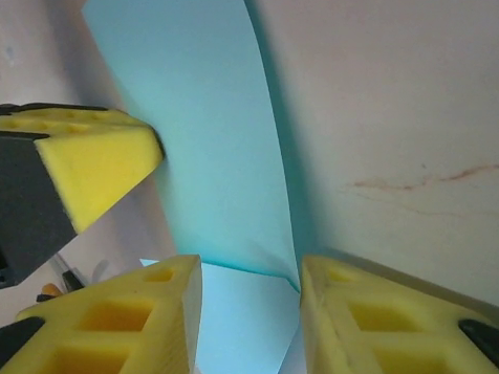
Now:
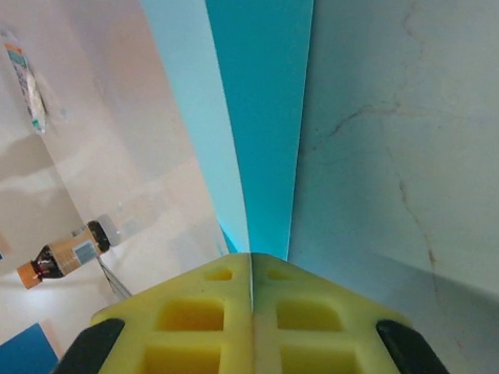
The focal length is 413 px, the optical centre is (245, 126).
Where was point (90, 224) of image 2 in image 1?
hidden
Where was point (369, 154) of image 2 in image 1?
out of view
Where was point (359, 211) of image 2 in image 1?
[454, 280]
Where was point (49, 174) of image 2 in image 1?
out of view
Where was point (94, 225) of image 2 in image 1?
hidden
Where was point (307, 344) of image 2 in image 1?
on the gripper
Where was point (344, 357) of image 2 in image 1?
on the gripper
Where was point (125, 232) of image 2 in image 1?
hidden
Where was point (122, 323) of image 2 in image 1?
on the gripper
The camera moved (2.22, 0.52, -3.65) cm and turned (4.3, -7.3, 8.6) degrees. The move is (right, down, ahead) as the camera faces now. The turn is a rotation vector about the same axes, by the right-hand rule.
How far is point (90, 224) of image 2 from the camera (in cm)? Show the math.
Match in image 1: hidden, so can't triangulate
Estimated depth ~ 51.4 cm
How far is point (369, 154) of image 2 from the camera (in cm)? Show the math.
Match in image 1: out of view, so can't triangulate
Estimated depth ~ 9.1 cm
